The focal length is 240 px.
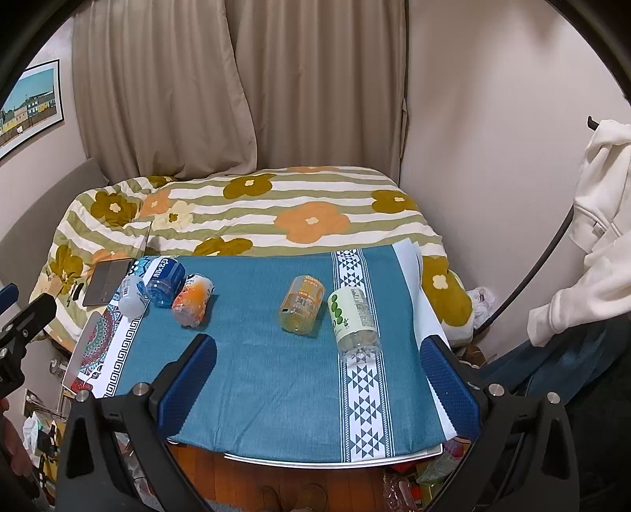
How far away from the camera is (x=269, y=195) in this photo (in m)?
1.068

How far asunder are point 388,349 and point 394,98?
1413 mm

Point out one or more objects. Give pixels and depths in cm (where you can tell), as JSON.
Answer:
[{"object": "frosted white cup", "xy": [130, 295], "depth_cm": 36.4}, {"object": "blue cup", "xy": [165, 283], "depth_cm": 39.3}, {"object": "orange-label clear cup", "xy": [301, 304]}, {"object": "green-dot cup", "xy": [355, 320], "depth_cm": 32.9}, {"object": "teal cloth", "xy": [275, 373], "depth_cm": 33.1}, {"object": "flowered blanket", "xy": [275, 208], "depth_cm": 99.8}]

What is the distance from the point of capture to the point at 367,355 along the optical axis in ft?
1.120

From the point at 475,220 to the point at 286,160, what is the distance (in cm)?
114.5

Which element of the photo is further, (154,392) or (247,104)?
(247,104)

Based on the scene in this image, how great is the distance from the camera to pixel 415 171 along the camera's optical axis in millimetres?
1196

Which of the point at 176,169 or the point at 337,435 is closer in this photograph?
the point at 337,435

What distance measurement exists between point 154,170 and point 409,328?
69.18 inches

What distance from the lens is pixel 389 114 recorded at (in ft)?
3.953

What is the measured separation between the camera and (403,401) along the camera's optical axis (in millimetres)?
290

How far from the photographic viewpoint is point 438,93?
0.801 m

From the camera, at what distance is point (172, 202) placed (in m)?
1.086

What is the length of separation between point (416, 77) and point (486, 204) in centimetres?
84.2

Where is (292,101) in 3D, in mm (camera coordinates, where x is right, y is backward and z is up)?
(-138, -1155, 972)

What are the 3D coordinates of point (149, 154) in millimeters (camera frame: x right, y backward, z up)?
(-1113, -1195, 758)

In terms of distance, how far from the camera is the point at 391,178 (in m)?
1.407

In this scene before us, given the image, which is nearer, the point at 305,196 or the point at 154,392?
the point at 154,392
